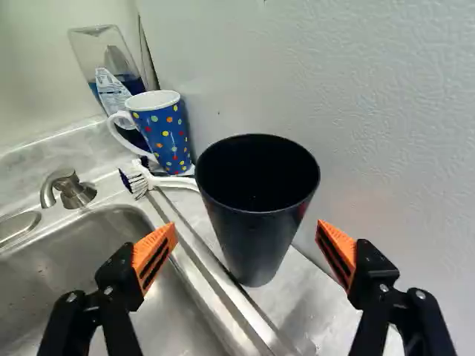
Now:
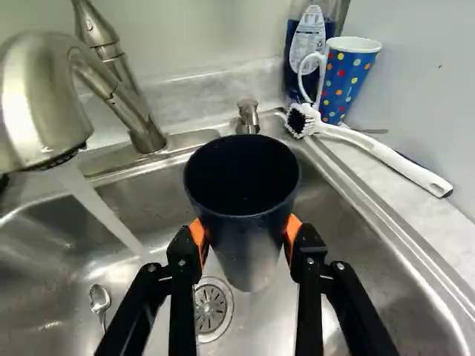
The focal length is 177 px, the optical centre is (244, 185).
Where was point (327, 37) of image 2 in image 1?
[133, 94]
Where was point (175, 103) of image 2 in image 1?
out of view
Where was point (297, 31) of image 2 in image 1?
[99, 92]
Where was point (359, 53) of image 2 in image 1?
[151, 110]
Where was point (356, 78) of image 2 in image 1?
[166, 131]
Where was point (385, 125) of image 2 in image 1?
hidden
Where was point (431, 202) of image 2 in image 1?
hidden
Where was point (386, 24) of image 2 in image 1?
[177, 77]
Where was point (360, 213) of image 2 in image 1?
[185, 276]
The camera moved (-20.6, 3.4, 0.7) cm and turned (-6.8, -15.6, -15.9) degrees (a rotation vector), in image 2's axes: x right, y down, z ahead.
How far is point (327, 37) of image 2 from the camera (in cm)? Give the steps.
Same point in image 1: (133, 94)
Lens distortion: small
With the camera's turn undone = (133, 94) rotated by (6.8, 15.6, 15.9) degrees = (215, 57)
Disparity in x = 215 - 327 = -112 px
Pixels from centre = 215 - 244 = -29 px
Depth = (focal length × move right - pixels from centre × move ahead) / disparity = (177 × (-20.6) - (-29) × 0.7) / (-112) = (-3646.2 - (-20.3)) / (-112) = -3625.9 / (-112) = 32.4 cm
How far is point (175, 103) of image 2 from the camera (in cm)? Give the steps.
Same point in image 1: out of view, so can't triangulate
Estimated depth ≈ 37.3 cm
